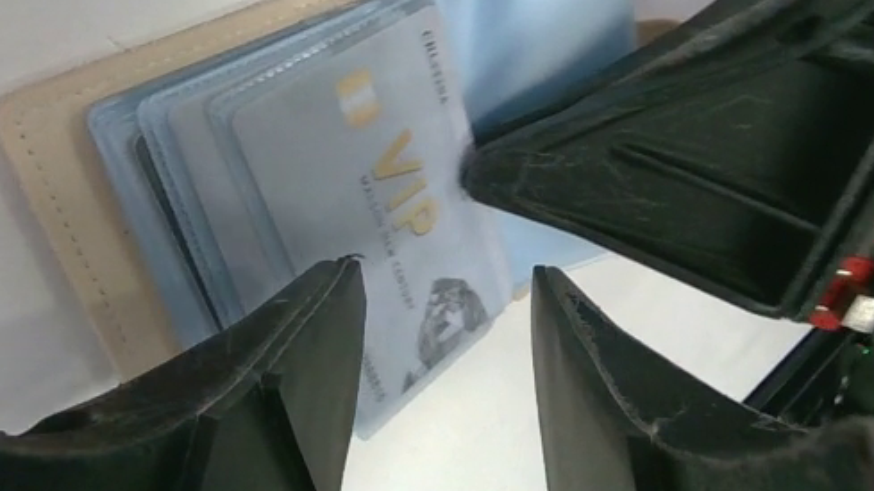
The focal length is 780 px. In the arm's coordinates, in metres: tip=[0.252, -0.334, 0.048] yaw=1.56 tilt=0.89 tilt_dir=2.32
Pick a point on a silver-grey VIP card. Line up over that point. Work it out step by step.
Silver-grey VIP card: at (354, 136)
Where the gripper would land: (366, 242)
Offset right in the image: about -0.001 m
Offset up in the image: about 0.024 m
Image right, in the arm's axes = (cos(yaw), sin(yaw)) = (cos(1.56), sin(1.56)) = (0.011, 1.000)
Image up, in the arm's axes = (-sin(yaw), cos(yaw)) = (-1.000, 0.011)
Move = offset right * image right + offset up * image up = -0.001 * (0.011, 1.000) + 0.024 * (-1.000, 0.011) = (-0.024, -0.001) m
New position = tip + move = (0.252, -0.334) + (-0.024, -0.001) = (0.228, -0.335) m
Distance to move = sqrt((-0.024)^2 + (-0.001)^2) = 0.024 m
Already lined up (within 0.02 m)? 0.024 >= 0.02, so no
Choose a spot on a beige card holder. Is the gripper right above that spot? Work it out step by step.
Beige card holder: at (38, 115)
Where the gripper would land: (366, 242)
Offset right in the image: about -0.057 m
Offset up in the image: about 0.035 m
Image right, in the arm's axes = (cos(yaw), sin(yaw)) = (cos(1.56), sin(1.56)) = (0.011, 1.000)
Image up, in the arm's axes = (-sin(yaw), cos(yaw)) = (-1.000, 0.011)
Move = offset right * image right + offset up * image up = -0.057 * (0.011, 1.000) + 0.035 * (-1.000, 0.011) = (-0.036, -0.057) m
New position = tip + move = (0.252, -0.334) + (-0.036, -0.057) = (0.216, -0.391) m
Distance to move = sqrt((-0.036)^2 + (-0.057)^2) = 0.067 m
Lined up (within 0.02 m)? 0.067 >= 0.02, so no
